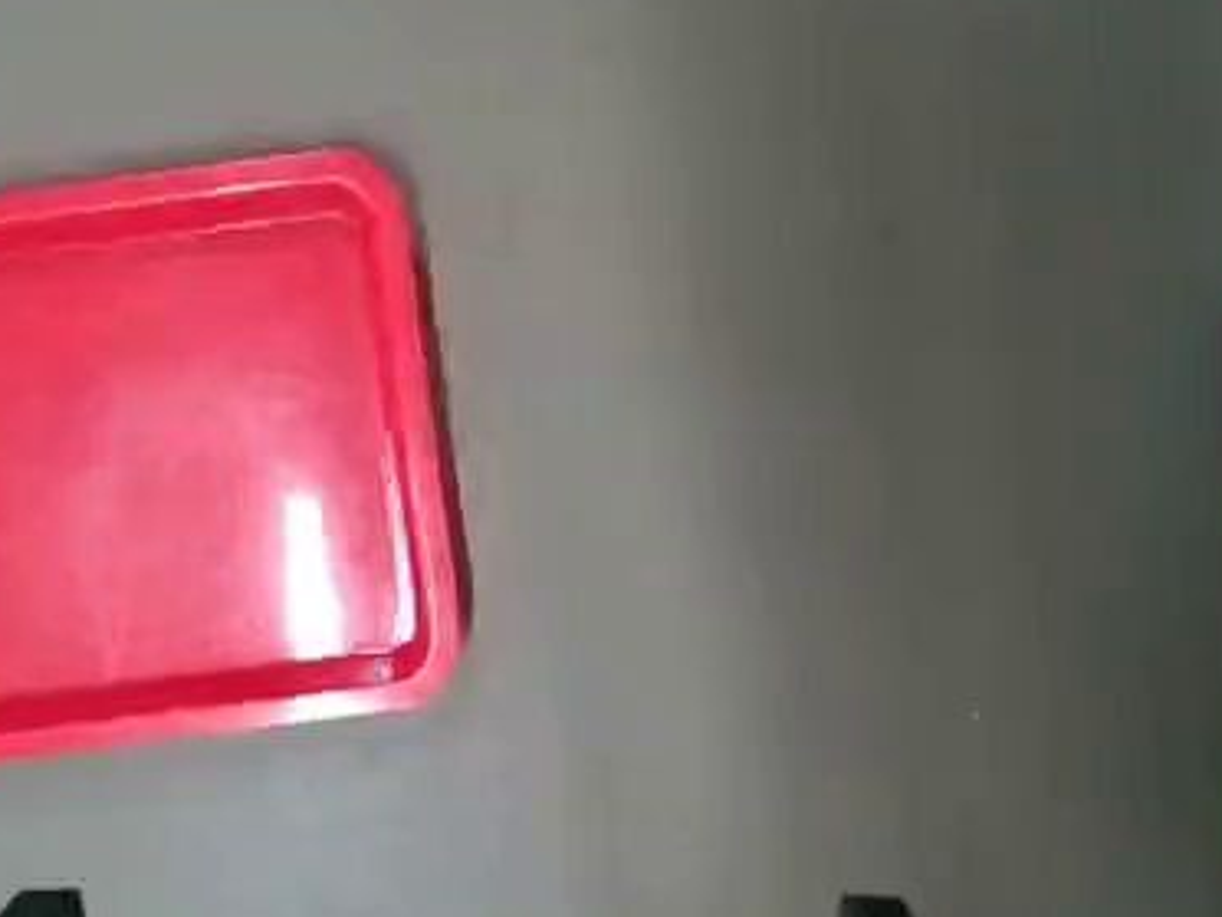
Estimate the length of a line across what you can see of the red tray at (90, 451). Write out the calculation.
True span ≈ 25.9 cm
Edges: (49, 189), (121, 736)
Apparent span = sqrt((121 - 49)^2 + (736 - 189)^2) = 552 px
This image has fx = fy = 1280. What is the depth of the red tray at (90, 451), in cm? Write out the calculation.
Depth = focal length * true span / apparent span = 1280 * 25.9 / 552 = 60.1 cm
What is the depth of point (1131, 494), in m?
0.618
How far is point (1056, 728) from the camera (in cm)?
63.0
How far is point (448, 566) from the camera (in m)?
0.604
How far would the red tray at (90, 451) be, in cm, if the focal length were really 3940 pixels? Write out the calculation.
Depth = focal length * true span / apparent span = 3940 * 25.9 / 552 = 184.9 cm
